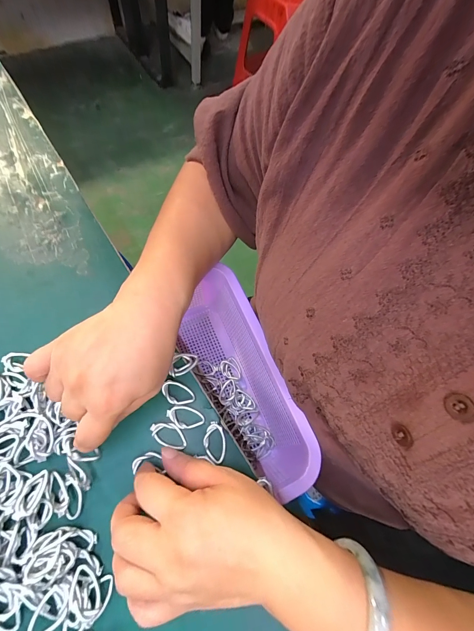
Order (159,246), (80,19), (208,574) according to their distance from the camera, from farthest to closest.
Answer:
(80,19) > (159,246) > (208,574)

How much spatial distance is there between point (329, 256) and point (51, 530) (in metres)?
0.29

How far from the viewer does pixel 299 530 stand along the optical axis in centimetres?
17.3

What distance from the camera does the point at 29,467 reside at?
0.22 m

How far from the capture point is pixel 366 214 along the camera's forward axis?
16.8 cm

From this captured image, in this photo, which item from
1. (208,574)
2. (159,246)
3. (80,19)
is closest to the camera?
(208,574)

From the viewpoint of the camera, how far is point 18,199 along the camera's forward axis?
1.049 feet

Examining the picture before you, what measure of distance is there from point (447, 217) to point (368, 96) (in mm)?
76

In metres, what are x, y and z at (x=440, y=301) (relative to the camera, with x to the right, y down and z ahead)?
(0.108, -0.007, 0.156)

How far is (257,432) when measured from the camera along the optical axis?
33.2 cm

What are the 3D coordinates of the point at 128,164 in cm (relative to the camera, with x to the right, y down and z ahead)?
(-54.4, -74.3, 138.7)

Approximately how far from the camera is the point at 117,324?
0.655 feet

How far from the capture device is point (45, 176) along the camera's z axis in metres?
0.34

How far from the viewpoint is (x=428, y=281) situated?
6.19 inches

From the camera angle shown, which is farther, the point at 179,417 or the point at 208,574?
the point at 179,417

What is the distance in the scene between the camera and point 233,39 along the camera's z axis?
5.722 ft

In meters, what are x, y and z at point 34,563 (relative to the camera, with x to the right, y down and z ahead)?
(-0.145, 0.178, 0.188)

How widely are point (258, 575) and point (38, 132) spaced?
51.9 centimetres

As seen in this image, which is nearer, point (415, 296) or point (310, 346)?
point (415, 296)

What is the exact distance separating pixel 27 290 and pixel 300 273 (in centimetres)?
27.7

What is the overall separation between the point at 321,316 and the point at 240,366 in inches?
7.58

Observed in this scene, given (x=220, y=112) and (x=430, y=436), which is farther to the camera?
(x=220, y=112)

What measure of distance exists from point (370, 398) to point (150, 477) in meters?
0.16
